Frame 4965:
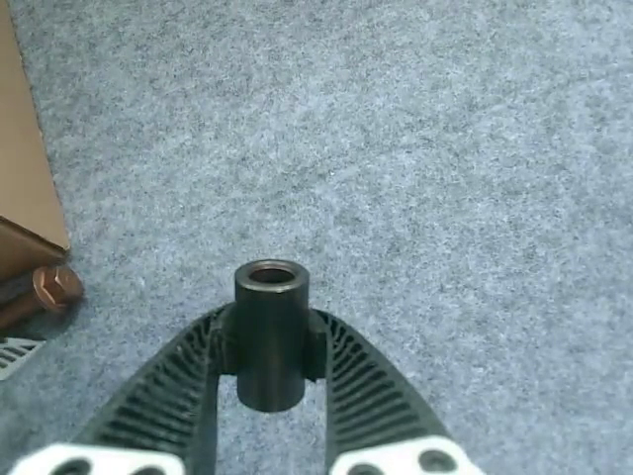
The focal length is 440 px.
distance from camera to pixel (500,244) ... 16.9 cm
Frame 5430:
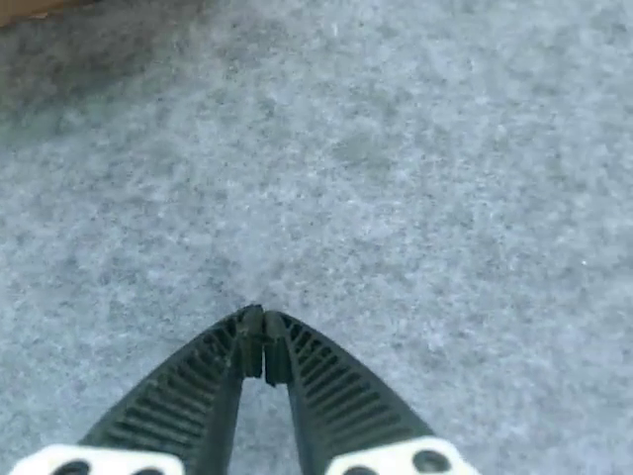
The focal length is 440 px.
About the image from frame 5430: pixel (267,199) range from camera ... 14.6 cm
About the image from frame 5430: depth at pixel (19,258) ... 15.8 cm
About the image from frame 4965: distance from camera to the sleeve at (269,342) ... 11.0 cm
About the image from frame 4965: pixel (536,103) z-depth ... 18.7 cm
